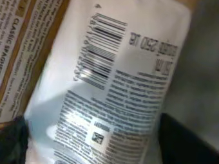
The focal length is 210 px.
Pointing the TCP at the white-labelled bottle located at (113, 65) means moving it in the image up.
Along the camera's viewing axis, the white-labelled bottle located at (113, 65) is 72 mm out.
